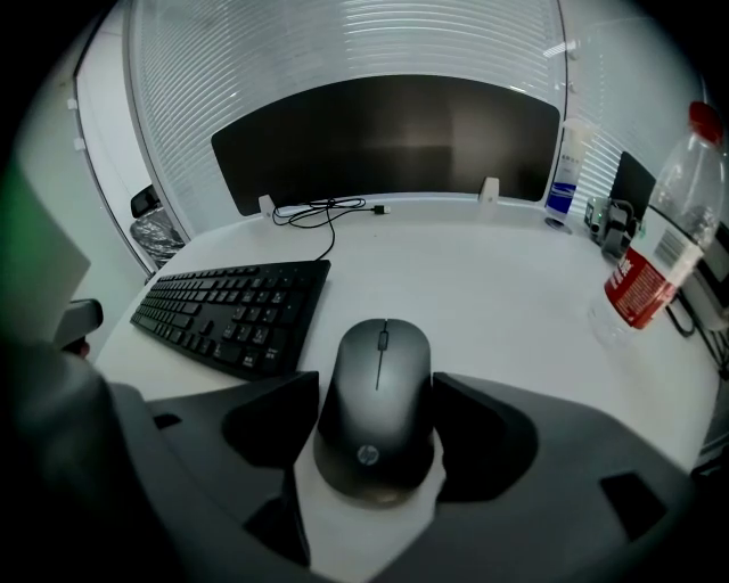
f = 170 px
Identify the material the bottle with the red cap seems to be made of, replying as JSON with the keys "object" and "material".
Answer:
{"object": "bottle with the red cap", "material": "clear plastic"}
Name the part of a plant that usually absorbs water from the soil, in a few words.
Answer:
The roots
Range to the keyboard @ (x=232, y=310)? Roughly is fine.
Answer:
15 cm
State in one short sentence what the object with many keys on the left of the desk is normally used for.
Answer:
It is normally used for typing text and commands into a computer.
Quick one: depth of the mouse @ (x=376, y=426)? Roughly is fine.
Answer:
7 cm
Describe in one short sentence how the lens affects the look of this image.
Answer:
The wide fisheye lens bends straight lines into curves and leaves the corners dark.
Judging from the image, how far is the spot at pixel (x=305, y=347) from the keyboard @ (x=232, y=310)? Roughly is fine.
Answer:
9 cm
